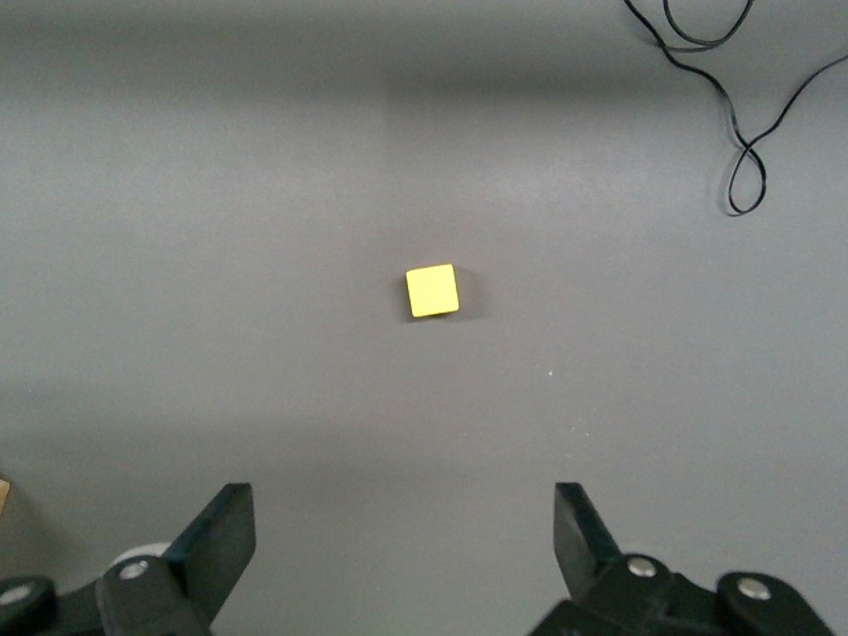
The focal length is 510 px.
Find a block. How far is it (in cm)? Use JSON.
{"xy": [433, 297], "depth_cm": 55.0}
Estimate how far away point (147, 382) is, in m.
0.63
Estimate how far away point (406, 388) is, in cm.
61.5
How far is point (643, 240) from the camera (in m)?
0.58
